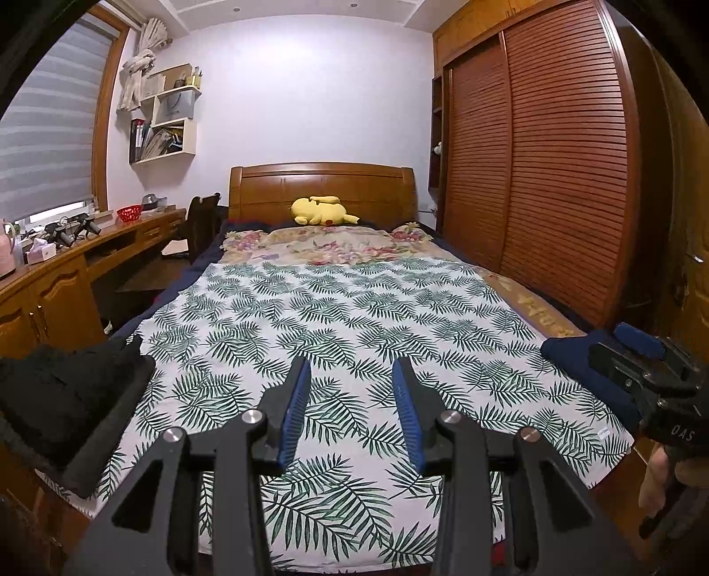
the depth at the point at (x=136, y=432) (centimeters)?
31.9 cm
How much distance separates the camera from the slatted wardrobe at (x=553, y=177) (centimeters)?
79.7 cm
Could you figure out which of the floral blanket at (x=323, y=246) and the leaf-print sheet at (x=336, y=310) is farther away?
the floral blanket
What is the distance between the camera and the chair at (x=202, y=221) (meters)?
1.350 m
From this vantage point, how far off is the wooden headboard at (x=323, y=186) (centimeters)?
195.2 cm
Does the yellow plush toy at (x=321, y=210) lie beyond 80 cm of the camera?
yes
